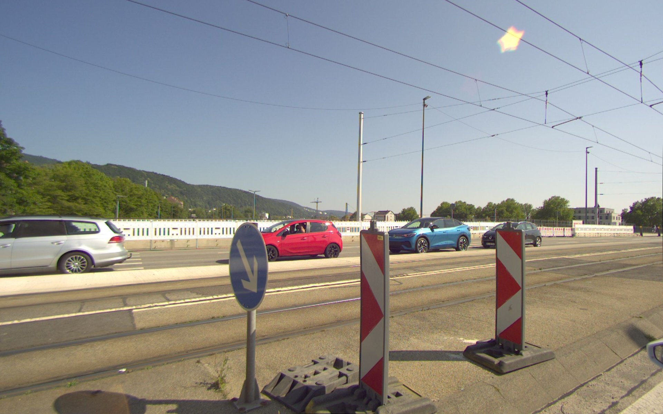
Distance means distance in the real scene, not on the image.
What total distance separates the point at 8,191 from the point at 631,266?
43.8 metres

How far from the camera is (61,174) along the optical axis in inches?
1838

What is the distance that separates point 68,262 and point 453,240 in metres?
14.3

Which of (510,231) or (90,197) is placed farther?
(90,197)

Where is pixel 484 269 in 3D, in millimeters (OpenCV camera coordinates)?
(3796, 1462, 8578)

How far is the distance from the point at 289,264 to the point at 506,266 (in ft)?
22.0

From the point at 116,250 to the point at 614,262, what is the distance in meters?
14.4

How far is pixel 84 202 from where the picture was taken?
4322 centimetres

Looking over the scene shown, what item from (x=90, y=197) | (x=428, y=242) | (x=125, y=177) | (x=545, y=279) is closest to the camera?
(x=545, y=279)

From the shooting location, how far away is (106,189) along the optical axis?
194ft

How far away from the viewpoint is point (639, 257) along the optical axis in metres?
11.8

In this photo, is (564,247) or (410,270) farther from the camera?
(564,247)

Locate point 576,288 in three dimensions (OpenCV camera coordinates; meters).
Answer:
(4.57, 1.43, 6.40)

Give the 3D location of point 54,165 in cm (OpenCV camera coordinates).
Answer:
(-3782, -576, 4605)

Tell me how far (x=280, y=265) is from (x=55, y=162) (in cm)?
5325

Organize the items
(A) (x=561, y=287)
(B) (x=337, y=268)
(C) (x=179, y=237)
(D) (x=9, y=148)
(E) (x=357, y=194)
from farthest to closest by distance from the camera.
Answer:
(D) (x=9, y=148) → (E) (x=357, y=194) → (C) (x=179, y=237) → (B) (x=337, y=268) → (A) (x=561, y=287)

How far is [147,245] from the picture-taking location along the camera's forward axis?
1707cm

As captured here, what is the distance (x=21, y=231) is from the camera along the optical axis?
7936 mm

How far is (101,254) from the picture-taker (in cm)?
869

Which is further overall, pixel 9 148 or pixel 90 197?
pixel 90 197

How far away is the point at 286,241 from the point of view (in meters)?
11.7

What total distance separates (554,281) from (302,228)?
7.75 meters

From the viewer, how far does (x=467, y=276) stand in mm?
7714
